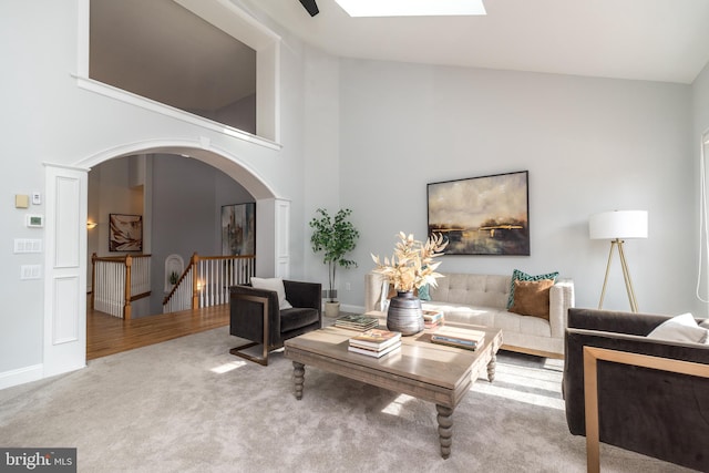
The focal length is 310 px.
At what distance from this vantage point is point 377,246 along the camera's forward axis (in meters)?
5.16

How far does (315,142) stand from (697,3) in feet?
15.0

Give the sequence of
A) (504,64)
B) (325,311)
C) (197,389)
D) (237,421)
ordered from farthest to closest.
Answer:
1. (325,311)
2. (504,64)
3. (197,389)
4. (237,421)

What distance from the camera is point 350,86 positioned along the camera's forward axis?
5.45 m

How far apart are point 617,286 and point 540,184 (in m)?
1.38

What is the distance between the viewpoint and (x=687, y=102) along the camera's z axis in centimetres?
315

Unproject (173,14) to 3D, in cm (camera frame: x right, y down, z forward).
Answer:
(-274, -335, 475)

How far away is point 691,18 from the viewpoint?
2.40 meters

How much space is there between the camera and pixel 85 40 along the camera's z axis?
305 cm

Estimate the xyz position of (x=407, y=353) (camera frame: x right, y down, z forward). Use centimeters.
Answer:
(35, 78, 207)

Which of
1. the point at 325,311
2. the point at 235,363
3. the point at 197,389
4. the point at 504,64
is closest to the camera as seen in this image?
the point at 197,389

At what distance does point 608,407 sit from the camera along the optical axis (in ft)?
4.95

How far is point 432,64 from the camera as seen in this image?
459 centimetres

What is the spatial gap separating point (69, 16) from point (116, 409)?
138 inches

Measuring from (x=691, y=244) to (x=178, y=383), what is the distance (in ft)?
16.3

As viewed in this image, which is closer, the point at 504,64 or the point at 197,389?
the point at 197,389

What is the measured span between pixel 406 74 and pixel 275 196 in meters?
2.78

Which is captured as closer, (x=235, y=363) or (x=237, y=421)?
(x=237, y=421)

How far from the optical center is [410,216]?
15.9 ft

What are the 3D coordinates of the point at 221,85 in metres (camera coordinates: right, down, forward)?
(-2.99, -3.37, 7.02)

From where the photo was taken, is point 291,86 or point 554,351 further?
point 291,86

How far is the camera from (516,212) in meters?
3.93

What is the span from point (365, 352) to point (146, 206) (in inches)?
307
